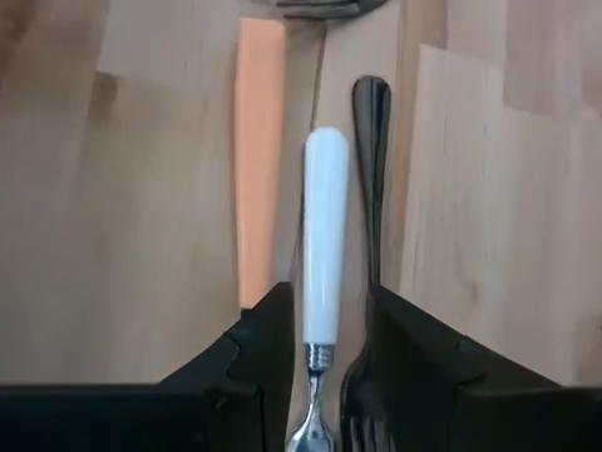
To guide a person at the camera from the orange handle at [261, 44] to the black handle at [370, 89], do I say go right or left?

right

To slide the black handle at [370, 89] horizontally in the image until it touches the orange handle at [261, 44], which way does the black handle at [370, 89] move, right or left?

left

